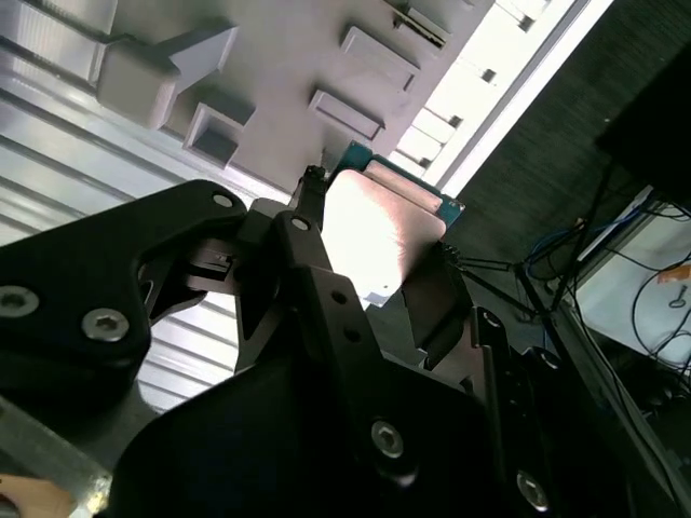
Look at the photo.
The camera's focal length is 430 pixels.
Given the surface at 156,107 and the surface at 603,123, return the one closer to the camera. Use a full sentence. Comparing the surface at 156,107 with the surface at 603,123, the nearer to the camera is the surface at 156,107.
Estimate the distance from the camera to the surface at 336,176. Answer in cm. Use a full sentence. The picture puts the surface at 336,176 at a depth of 13.3 cm.
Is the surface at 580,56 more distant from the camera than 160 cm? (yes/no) No.
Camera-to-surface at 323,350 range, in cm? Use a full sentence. The depth of the surface at 323,350 is 7.4 cm.
